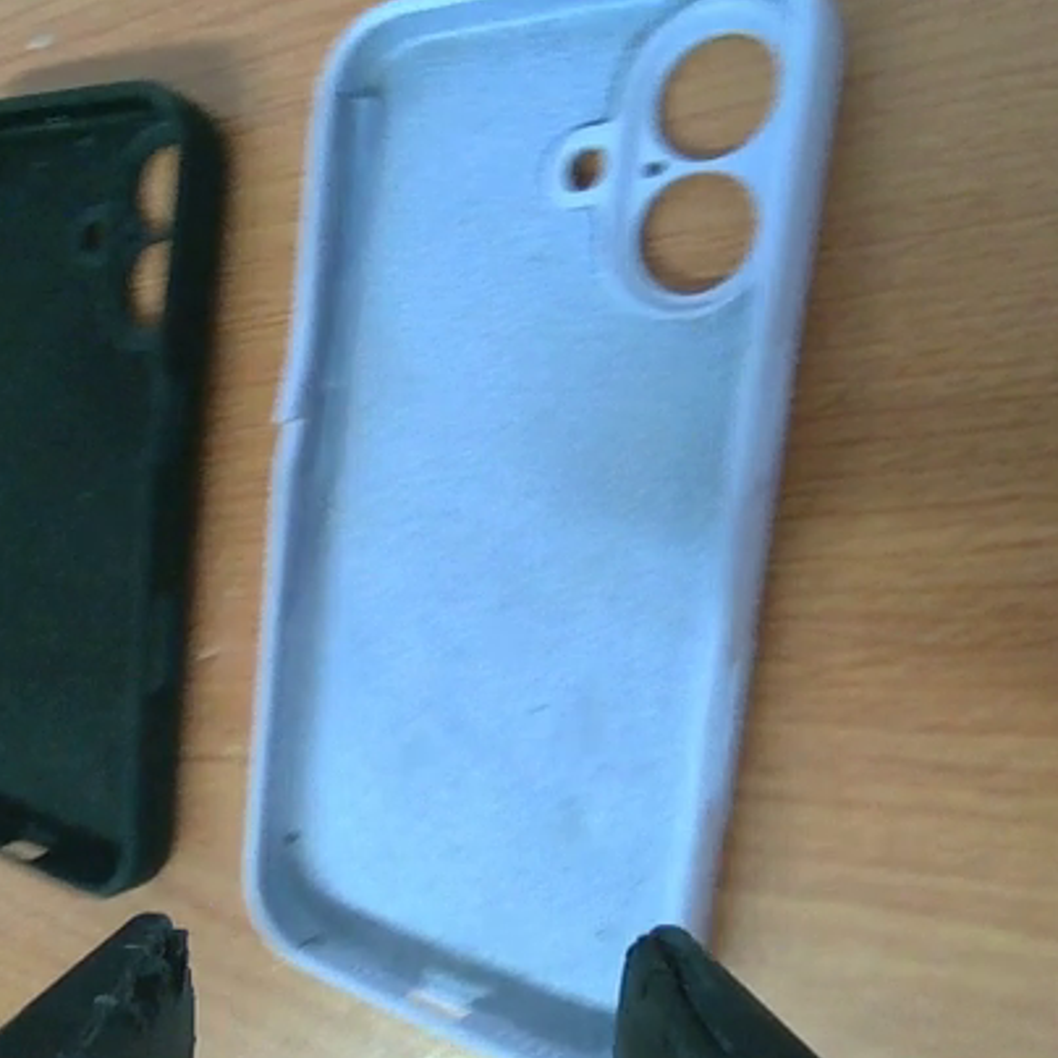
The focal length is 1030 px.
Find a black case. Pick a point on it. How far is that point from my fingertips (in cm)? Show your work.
Where the fingertips would meet: at (413, 960), depth ≈ 9.6 cm
Black case: at (58, 404), depth ≈ 20.2 cm
Forward = object depth - fingertip depth = 20.2 - 9.6 = 10.6 cm
Right of the fingertips ≈ -6.8 cm
Down from the fingertips ≈ -7.3 cm
Distance = √(forward² + right² + down²) = √(10.6² + (-6.8)² + (-7.3)²) = 14.6 cm
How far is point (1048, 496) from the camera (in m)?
0.117
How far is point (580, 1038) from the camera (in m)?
0.147
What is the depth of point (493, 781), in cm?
15.6
